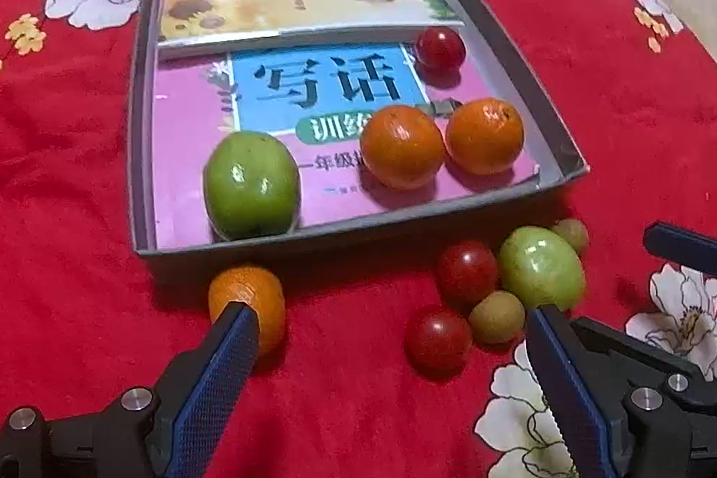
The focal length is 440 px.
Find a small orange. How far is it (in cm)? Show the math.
Location: (485, 129)
Opposite edges: (484, 98), (484, 175)
Apparent size = 175 - 98 = 77 px
Physical size ≈ 4.0 cm
Depth = focal length × physical size / apparent size = 440 × 4.0 / 77 = 22.9 cm
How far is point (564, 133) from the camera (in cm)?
23.7
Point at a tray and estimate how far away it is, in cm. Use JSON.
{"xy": [198, 84], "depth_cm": 23.0}
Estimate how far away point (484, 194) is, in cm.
23.5
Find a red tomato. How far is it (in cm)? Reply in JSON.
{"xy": [439, 337], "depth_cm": 18.2}
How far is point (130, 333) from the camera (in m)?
0.16
